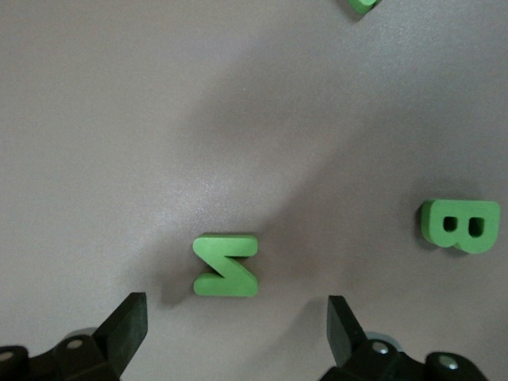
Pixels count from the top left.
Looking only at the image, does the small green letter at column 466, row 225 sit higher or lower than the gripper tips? Higher
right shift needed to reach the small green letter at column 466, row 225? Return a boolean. True
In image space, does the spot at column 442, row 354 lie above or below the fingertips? Below
